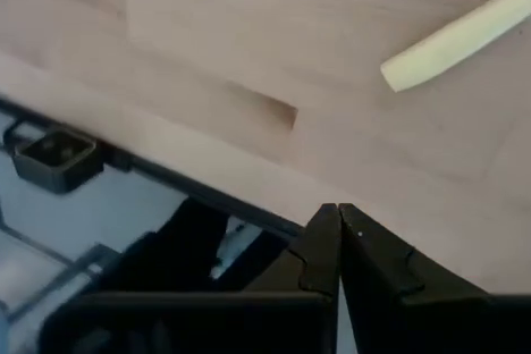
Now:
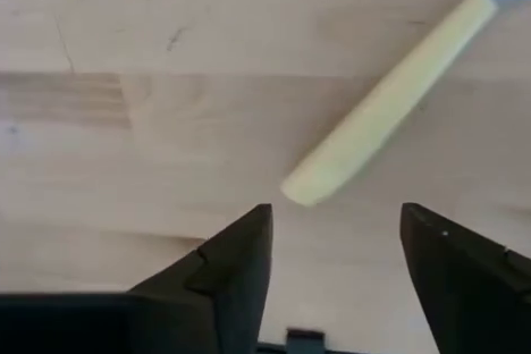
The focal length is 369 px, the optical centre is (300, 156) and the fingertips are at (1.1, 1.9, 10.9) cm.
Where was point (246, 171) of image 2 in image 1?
[353, 49]
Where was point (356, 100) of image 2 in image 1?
[469, 10]
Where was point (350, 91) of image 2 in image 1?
[466, 0]
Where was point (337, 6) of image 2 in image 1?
out of view
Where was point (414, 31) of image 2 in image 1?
out of view
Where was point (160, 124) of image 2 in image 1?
out of view
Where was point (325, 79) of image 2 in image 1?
out of view
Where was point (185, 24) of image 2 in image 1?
out of view
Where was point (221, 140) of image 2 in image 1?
[345, 15]
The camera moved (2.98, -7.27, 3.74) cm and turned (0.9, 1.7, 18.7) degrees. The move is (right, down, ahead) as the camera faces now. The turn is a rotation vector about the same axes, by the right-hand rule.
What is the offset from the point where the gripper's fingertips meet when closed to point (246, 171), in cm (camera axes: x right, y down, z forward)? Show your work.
Match in image 1: (353, 49)
Lens distortion: small
With the camera's turn undone = (353, 49) rotated by (-0.9, -1.7, -18.7) degrees = (306, 46)
Parallax in y = 46 - 171 = -125 px
Pixels from centre = 46 - 156 = -110 px
Depth = (focal length * move down - pixels from centre * move ahead) / parallax = (369 * (-7.27) - (-110) * 3.74) / (-125) = (-2682.63 - (-411.4)) / (-125) = -2271.23 / (-125) = 18.2 cm
Right of the camera = (x - centre x) * depth / focal length = (246 - 300) * 18.2 / 369 = -2.7 cm
Down from the camera = (y - centre y) * depth / focal length = (171 - 156) * 18.2 / 369 = 0.7 cm
From the fingertips = (right, down, depth) - fingertips = (-2.7, 0.7, 18.2) - (1.1, 1.9, 10.9) = (-3.8, -1.2, 7.3) cm
Between the fingers? no
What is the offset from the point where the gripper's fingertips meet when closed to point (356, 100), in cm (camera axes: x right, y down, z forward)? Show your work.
Match in image 1: (469, 10)
Lens distortion: small
With the camera's turn undone = (469, 10) rotated by (-0.9, -1.7, -18.7) degrees = (402, -26)
Parallax in y = -26 - 100 = -126 px
Pixels from centre = -26 - 156 = -182 px
Depth = (focal length * move down - pixels from centre * move ahead) / parallax = (369 * (-7.27) - (-182) * 3.74) / (-126) = (-2682.63 - (-680.68)) / (-126) = -2001.95 / (-126) = 15.9 cm
Right of the camera = (x - centre x) * depth / focal length = (356 - 300) * 15.9 / 369 = 2.4 cm
Down from the camera = (y - centre y) * depth / focal length = (100 - 156) * 15.9 / 369 = -2.4 cm
From the fingertips = (right, down, depth) - fingertips = (2.4, -2.4, 15.9) - (1.1, 1.9, 10.9) = (1.3, -4.3, 5.0) cm
Between the fingers? no
